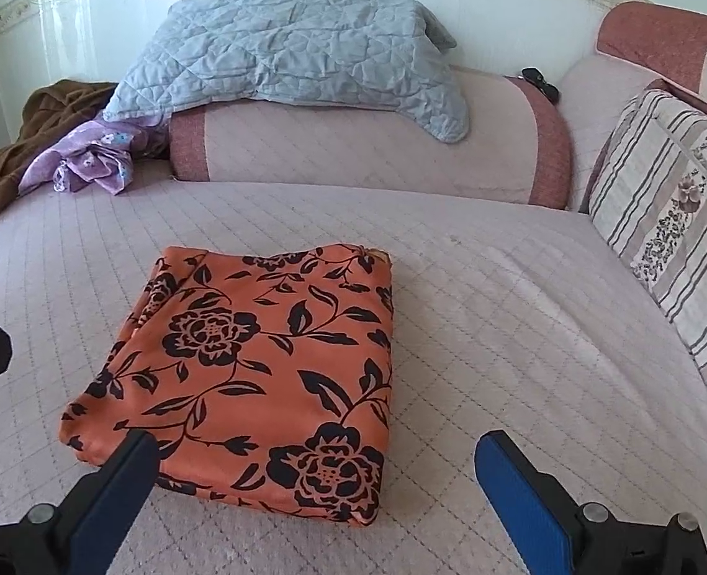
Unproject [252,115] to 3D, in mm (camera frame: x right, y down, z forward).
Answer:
(-172, -308, 615)

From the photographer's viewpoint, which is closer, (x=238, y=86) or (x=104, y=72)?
(x=238, y=86)

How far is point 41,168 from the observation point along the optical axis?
0.549m

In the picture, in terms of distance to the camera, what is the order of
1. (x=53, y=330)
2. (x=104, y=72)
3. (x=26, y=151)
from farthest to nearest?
(x=104, y=72)
(x=26, y=151)
(x=53, y=330)

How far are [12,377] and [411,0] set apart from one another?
31.72 inches

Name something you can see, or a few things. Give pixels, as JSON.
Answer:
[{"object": "garment", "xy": [257, 371]}]

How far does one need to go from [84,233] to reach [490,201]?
0.669 m

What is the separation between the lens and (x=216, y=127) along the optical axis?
0.624 m

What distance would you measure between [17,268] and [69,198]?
21.9 centimetres

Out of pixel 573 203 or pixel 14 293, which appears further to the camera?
pixel 573 203

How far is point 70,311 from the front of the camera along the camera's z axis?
321mm

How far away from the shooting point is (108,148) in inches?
22.17

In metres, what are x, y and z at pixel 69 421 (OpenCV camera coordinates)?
(-0.193, 0.090, 0.197)

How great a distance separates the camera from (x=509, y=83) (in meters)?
0.635

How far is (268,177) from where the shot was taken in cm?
67.4

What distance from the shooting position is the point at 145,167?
0.661 m

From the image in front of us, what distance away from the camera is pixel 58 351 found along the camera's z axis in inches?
10.95

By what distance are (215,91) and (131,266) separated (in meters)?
0.363
